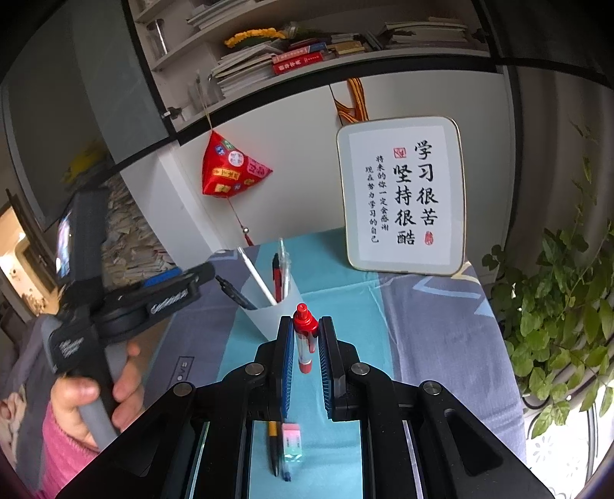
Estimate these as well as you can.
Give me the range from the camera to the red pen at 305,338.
12 centimetres

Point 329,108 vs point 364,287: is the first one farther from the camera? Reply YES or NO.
YES

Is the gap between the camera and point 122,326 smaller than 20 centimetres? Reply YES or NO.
YES

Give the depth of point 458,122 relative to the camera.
46 centimetres

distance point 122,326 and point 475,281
41 centimetres

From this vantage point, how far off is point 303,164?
63 centimetres

